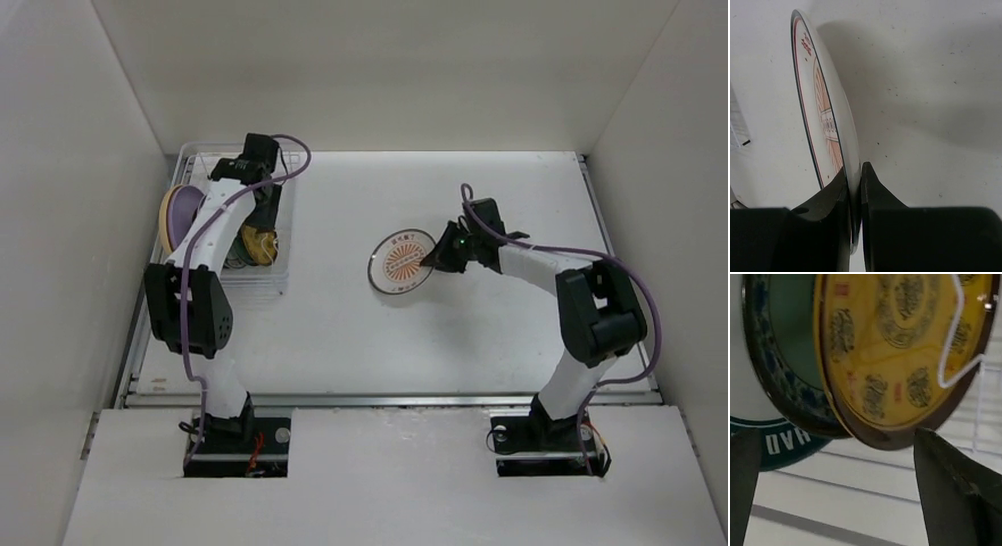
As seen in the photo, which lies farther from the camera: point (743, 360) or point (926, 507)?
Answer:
point (743, 360)
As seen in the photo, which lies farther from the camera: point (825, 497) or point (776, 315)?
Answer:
point (825, 497)
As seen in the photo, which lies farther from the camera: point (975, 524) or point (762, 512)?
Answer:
point (762, 512)
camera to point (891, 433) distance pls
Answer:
~20.8 cm
